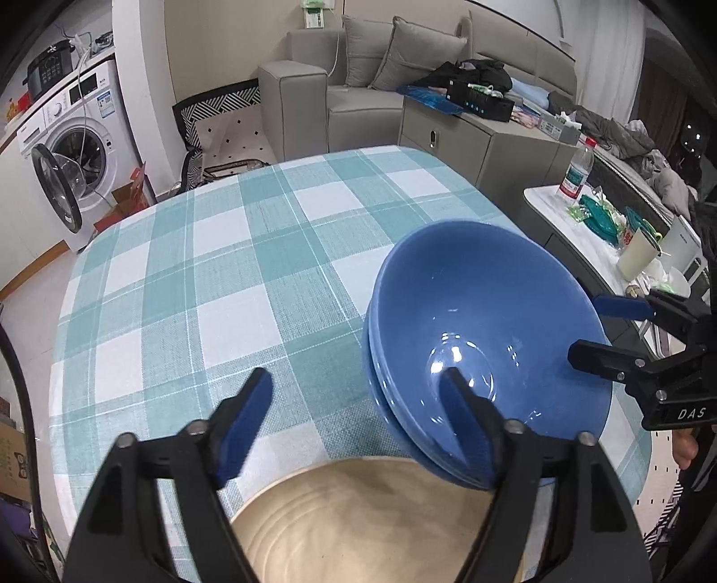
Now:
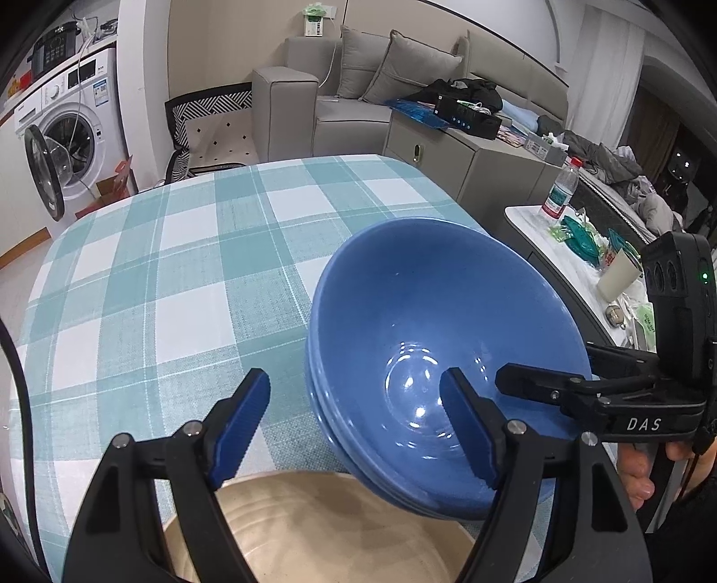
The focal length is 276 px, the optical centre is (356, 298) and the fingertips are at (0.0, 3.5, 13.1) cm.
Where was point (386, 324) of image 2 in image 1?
[427, 317]
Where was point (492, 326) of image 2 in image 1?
[521, 315]
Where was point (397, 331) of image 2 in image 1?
[436, 323]
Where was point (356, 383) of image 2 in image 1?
[406, 371]
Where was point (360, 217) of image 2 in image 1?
[388, 211]
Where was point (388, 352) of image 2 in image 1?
[429, 343]
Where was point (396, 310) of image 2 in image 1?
[435, 304]
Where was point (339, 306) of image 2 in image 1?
[389, 306]
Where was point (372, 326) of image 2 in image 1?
[418, 319]
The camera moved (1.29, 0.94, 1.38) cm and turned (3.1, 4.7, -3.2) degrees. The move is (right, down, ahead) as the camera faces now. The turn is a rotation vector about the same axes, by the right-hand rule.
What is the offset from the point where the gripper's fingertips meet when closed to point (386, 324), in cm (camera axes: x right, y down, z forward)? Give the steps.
In image 1: (427, 317)
Lens distortion: small
With the camera's turn undone = (427, 317) rotated by (-3.1, -4.7, 3.2) degrees = (402, 335)
Disparity in x = 402 - 386 = 16 px
Pixels from centre = 402 - 356 = 46 px
Depth = (focal length · move right - pixels from centre · move ahead) / disparity = (276 · 1.29 - 46 · 1.38) / 16 = (356.04 - 63.48) / 16 = 292.56 / 16 = 18.3 cm
Right of the camera = (x - centre x) · depth / focal length = (386 - 356) · 18.3 / 276 = 2.0 cm
Down from the camera = (y - centre y) · depth / focal length = (324 - 298) · 18.3 / 276 = 1.7 cm
Offset = (right, down, depth) - fingertips = (2.0, 1.7, 18.3) - (0.0, 3.5, 13.1) = (2.0, -1.8, 5.2) cm
If I closed now, would that point be between the fingertips? no
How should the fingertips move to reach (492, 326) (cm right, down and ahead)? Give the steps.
In image 1: (521, 315)
Lens distortion: noticeable, but triangulation still works here
With the camera's turn undone = (521, 315) rotated by (-3.1, -4.7, 3.2) degrees = (491, 337)
Disparity in y = 337 - 326 = 11 px
Pixels from centre = 337 - 298 = 39 px
Depth = (focal length · move down - pixels from centre · move ahead) / disparity = (276 · 0.94 - 39 · 1.38) / 11 = (259.44 - 53.82) / 11 = 205.62 / 11 = 18.7 cm
Right of the camera ≈ 10.2 cm
Down from the camera ≈ 2.1 cm
Offset = (right, down, depth) - fingertips = (10.2, 2.1, 18.7) - (0.0, 3.5, 13.1) = (10.2, -1.4, 5.6) cm
If I closed now, would that point be between the fingertips? no
